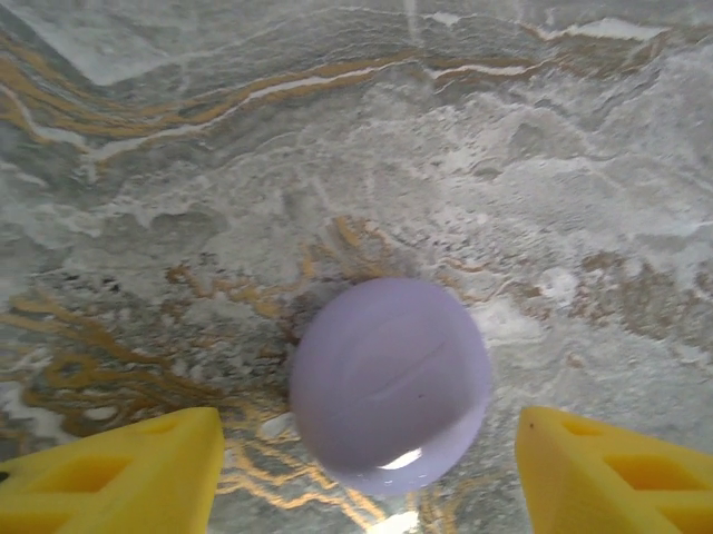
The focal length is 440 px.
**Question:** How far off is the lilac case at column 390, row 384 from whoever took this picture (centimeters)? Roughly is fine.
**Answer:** ~9 cm

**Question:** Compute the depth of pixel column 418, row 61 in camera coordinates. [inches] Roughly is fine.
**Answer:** ~5 in

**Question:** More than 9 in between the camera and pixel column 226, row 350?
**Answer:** nope

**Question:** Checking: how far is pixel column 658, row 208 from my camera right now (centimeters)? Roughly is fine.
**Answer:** ~17 cm

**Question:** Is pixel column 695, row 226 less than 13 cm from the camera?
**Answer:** nope

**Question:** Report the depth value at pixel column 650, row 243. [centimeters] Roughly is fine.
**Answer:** ~16 cm

